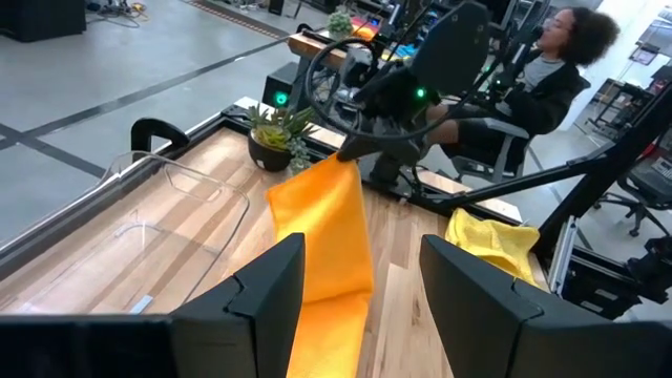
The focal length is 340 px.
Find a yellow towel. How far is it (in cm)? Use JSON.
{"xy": [498, 242], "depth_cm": 65.8}
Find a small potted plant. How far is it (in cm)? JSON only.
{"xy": [276, 146], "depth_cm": 61.9}
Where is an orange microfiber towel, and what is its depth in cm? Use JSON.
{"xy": [330, 180], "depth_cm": 38.8}
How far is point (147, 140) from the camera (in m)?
0.59
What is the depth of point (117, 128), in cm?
202.9
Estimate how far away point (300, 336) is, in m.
0.41
